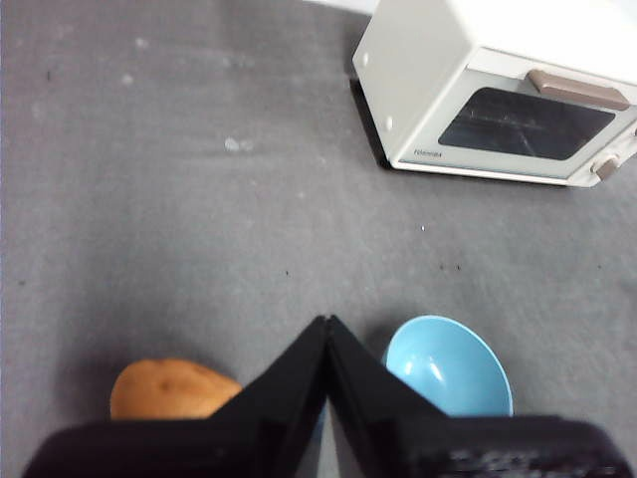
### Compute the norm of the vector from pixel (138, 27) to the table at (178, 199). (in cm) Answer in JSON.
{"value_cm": 26.3}

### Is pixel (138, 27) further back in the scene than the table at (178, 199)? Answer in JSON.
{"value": true}

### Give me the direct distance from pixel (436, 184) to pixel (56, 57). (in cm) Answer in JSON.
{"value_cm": 46.6}

